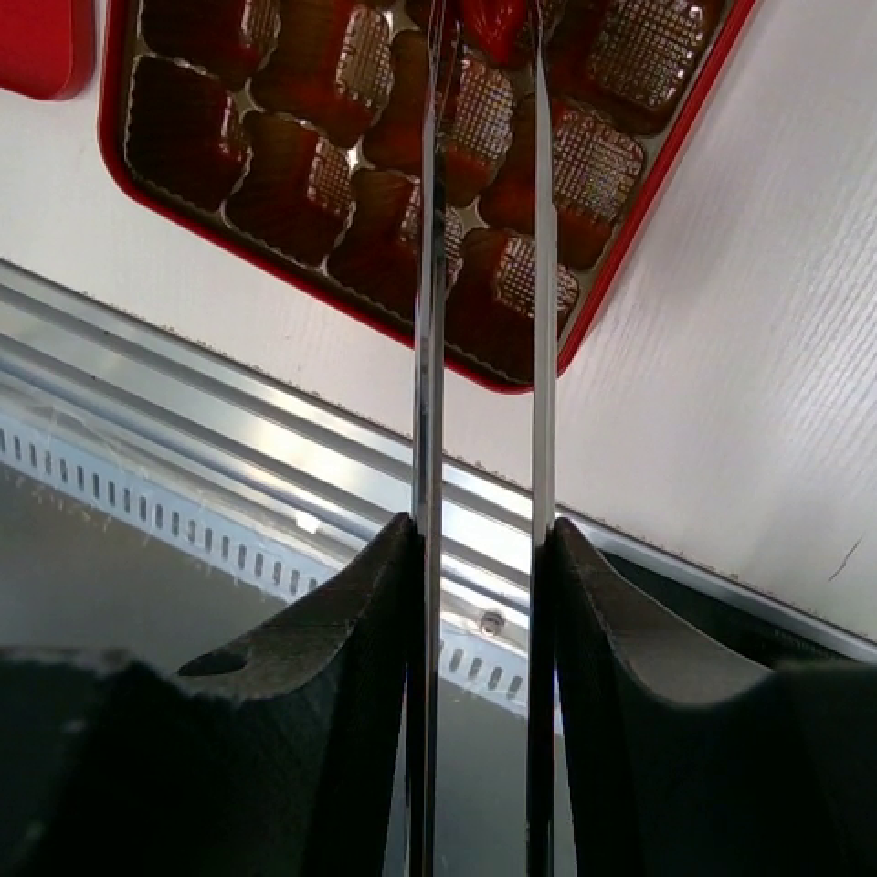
**Identify whether the brown gridded insert at (271, 110) is left or right of the gripper in the image.**
left

**Distance from the jaw tips to the brown gridded insert at (271, 110) along the approach axis?**
0.151 metres

**How far are the tips of the gripper jaws from the red lid?**
0.312 metres

